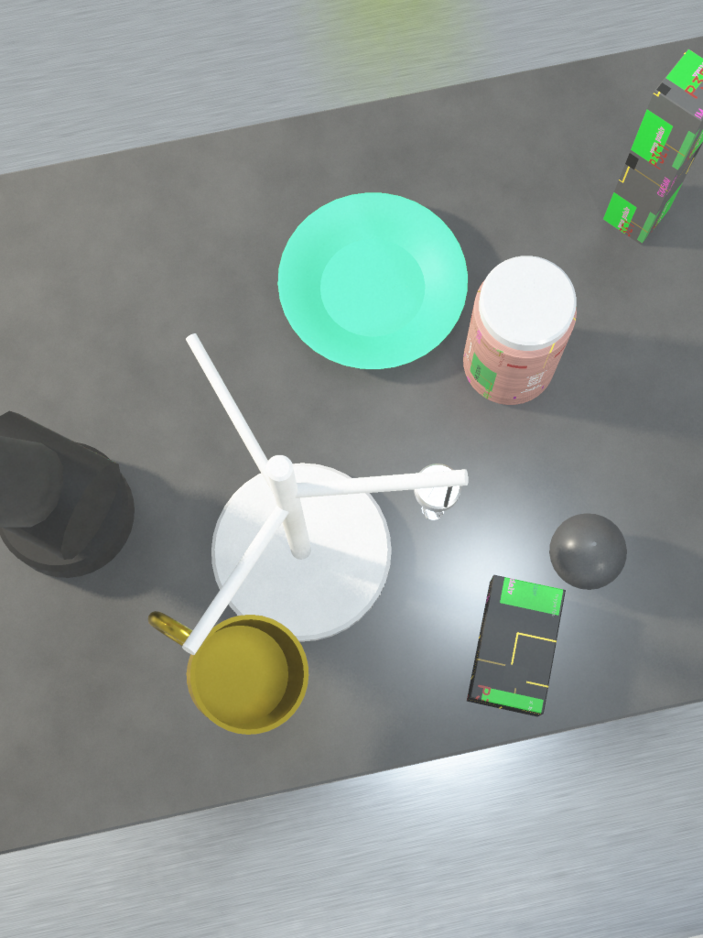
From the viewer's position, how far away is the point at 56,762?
0.95 metres

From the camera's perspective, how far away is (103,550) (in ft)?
3.14

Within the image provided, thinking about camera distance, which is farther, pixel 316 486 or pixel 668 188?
pixel 668 188

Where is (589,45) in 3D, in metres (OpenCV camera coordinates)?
(0.355, -0.633, 1.922)

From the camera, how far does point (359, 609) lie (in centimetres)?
96.3

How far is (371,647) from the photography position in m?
0.97

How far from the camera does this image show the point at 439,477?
760mm

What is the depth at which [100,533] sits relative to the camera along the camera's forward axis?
37.74 inches

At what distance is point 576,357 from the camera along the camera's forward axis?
102.5 cm

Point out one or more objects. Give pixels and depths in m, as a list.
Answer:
- box (516, 646): 0.933 m
- ball (588, 551): 0.929 m

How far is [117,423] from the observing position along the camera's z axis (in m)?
1.02

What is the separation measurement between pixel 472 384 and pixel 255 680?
293mm

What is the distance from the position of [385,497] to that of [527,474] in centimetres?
11.2

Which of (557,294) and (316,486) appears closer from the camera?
(316,486)

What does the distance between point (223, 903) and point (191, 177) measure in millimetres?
963

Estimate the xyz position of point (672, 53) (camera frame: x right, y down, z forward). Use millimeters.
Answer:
(273, -353, 1093)

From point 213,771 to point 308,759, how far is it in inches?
2.75

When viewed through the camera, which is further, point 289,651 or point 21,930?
point 21,930
